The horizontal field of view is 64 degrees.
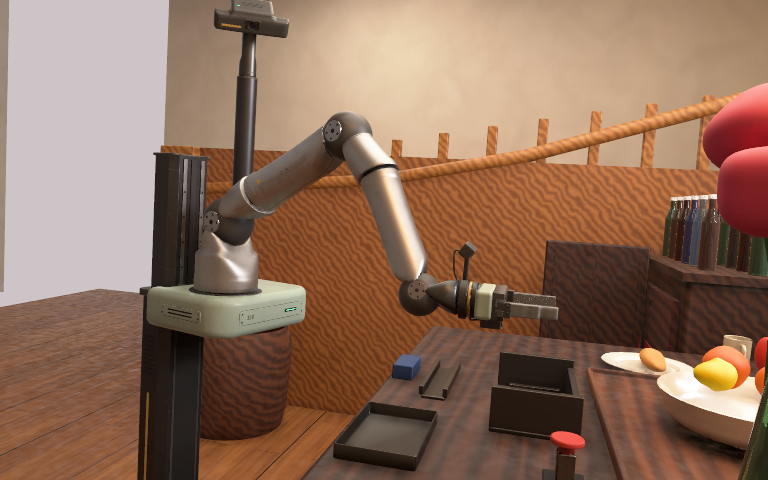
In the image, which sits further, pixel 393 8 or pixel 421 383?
pixel 393 8

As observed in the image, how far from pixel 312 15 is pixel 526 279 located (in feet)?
9.12

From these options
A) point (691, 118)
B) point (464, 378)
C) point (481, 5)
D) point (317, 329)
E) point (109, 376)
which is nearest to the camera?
point (464, 378)

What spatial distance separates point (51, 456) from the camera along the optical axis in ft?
8.80

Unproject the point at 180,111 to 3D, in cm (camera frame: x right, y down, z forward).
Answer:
(-166.9, -105.4, 499.6)

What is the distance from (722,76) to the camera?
4.03m

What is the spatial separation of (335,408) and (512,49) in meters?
2.75

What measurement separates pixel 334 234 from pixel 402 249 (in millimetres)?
2328

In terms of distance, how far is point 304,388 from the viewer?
3.48m

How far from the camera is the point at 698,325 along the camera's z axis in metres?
2.12

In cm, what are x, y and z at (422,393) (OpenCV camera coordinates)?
(9.0, 36.0, 142.9)

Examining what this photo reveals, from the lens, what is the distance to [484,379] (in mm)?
1615

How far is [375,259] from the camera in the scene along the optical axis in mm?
3337

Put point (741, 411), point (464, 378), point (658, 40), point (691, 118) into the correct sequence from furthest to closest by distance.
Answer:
1. point (658, 40)
2. point (691, 118)
3. point (464, 378)
4. point (741, 411)

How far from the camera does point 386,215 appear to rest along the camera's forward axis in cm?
110.5

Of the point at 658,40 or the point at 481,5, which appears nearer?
the point at 658,40

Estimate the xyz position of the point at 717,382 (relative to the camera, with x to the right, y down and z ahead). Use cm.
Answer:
(66.3, 28.3, 121.2)

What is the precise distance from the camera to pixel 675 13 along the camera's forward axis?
4.08 metres

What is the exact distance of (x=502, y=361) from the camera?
5.034ft

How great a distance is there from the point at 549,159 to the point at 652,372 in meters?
2.78

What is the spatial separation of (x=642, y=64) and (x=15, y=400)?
14.349 feet

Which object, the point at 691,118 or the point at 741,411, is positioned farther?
the point at 691,118

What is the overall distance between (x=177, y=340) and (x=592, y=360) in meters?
1.23
